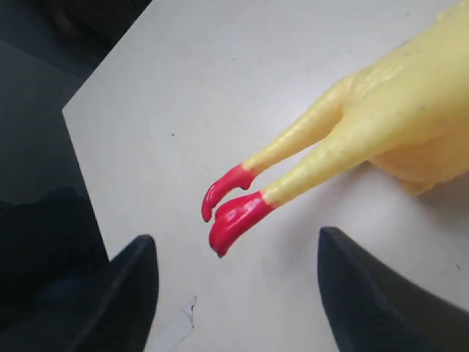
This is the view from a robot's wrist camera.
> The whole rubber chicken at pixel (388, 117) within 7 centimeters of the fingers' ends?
nope
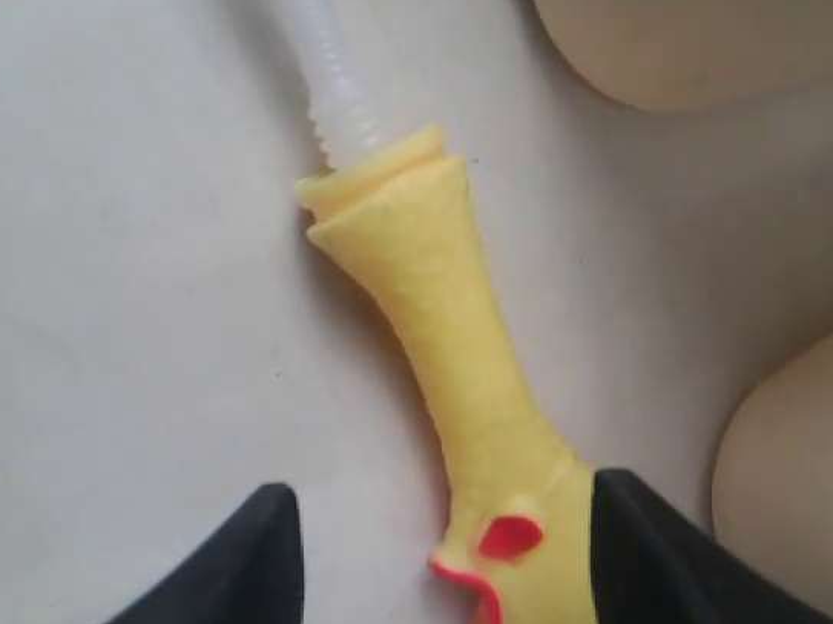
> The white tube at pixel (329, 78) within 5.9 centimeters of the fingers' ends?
nope
